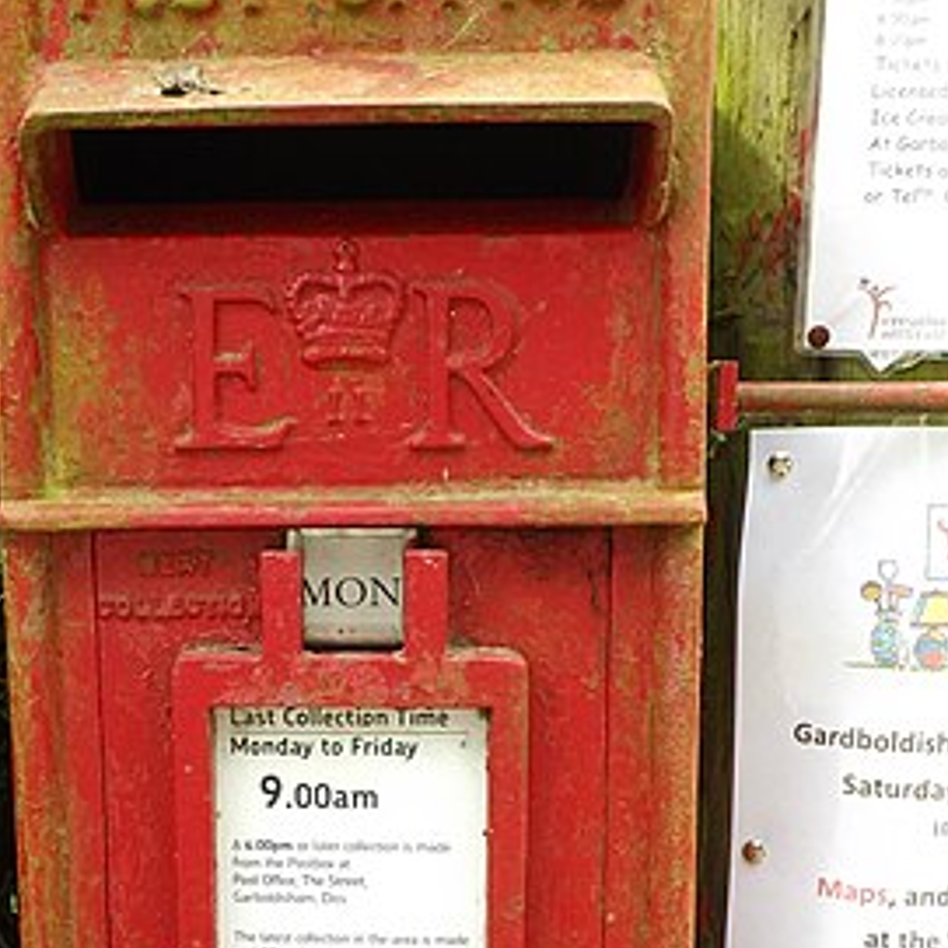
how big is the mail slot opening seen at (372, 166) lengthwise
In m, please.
Probably 0.211 m.
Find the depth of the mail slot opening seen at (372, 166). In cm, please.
Maybe 89.6 cm.
